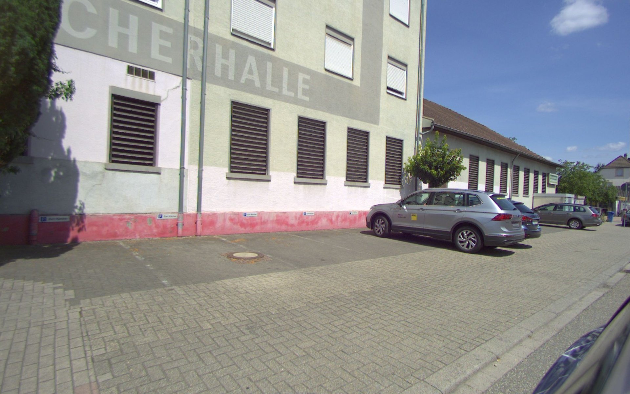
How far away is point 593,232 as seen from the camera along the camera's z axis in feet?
54.7

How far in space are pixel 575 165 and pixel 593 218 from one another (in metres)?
23.8

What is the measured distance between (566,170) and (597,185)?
3054 mm

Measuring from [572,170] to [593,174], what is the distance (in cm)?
188

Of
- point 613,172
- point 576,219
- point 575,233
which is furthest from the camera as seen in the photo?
point 613,172

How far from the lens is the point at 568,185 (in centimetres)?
3734

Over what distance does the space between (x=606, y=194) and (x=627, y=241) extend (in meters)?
36.4

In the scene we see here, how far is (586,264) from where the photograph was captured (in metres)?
8.09

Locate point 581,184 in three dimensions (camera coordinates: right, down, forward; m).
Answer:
(30.29, -0.94, 36.43)

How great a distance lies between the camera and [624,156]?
2550 inches

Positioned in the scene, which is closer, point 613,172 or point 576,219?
point 576,219

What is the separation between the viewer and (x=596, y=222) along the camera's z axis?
18539 mm

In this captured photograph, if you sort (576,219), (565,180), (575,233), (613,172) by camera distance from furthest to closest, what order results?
(613,172), (565,180), (576,219), (575,233)

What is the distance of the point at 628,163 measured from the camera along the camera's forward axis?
63.7 m

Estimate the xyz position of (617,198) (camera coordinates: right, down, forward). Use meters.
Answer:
(38.08, 0.60, 40.50)

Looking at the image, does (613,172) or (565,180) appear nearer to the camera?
(565,180)

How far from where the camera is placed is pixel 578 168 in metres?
36.6

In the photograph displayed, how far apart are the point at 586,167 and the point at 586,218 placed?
99.6 feet

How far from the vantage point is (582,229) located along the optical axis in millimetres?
19260

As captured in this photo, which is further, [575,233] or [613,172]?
[613,172]

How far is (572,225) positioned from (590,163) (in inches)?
789

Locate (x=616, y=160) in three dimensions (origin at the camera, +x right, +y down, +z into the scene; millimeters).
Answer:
(61328, -6262, 65266)

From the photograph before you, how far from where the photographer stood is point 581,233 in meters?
16.0
